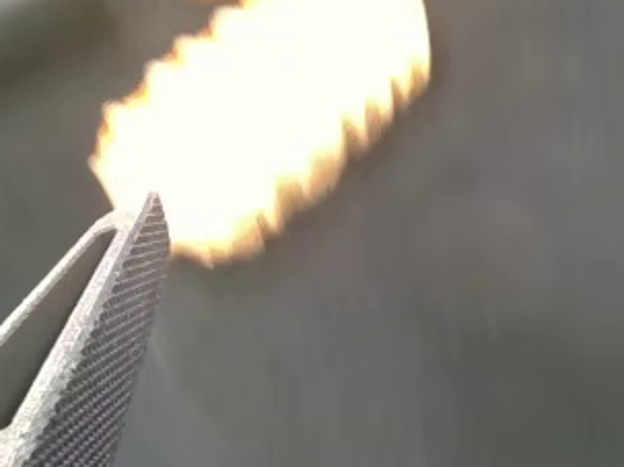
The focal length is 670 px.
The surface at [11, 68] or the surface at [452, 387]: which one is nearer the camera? surface at [452, 387]
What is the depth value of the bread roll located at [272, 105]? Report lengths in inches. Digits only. 10.0
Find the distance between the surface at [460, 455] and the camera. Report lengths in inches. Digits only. 8.8
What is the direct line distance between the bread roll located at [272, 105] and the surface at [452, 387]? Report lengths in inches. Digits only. 4.8
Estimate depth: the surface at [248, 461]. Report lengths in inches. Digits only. 9.0
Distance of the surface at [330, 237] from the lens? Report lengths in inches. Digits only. 10.5
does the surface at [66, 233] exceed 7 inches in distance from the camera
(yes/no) Yes
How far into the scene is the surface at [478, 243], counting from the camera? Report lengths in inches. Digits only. 10.1
